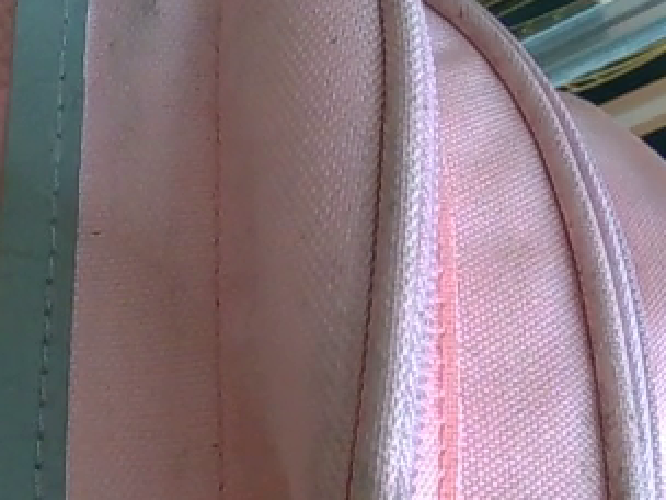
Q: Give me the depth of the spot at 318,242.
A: 10.0 centimeters
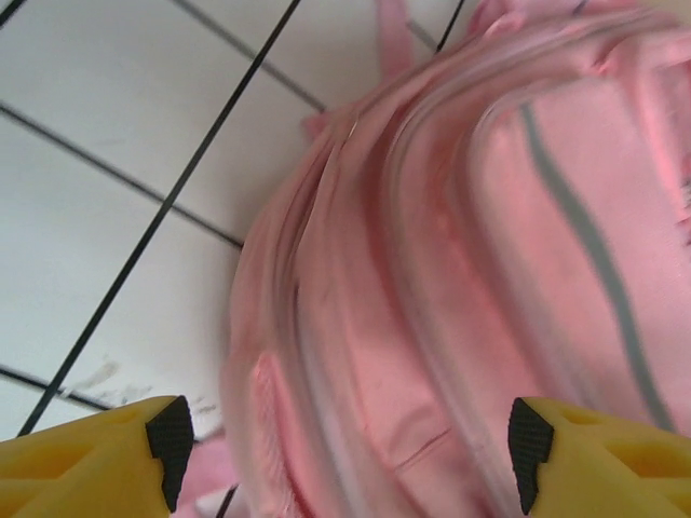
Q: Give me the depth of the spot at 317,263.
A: 17.1 centimeters
